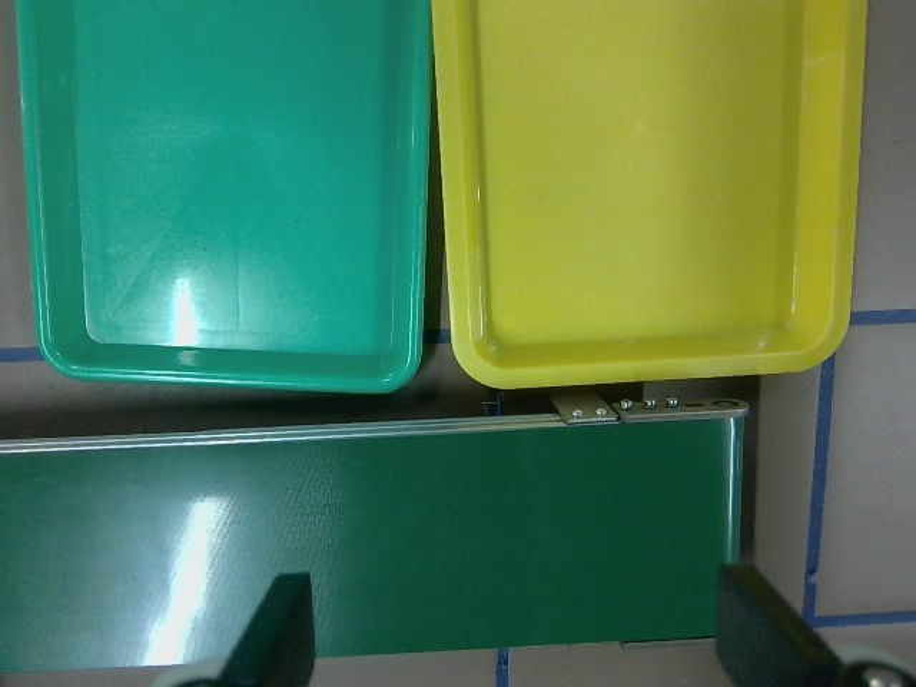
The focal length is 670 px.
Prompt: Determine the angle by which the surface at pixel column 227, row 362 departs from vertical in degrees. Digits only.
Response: 26

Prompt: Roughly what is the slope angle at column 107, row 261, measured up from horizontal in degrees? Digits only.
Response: 1

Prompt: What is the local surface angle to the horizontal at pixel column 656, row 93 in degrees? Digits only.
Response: 1

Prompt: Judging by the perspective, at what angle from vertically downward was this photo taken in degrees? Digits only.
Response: 12

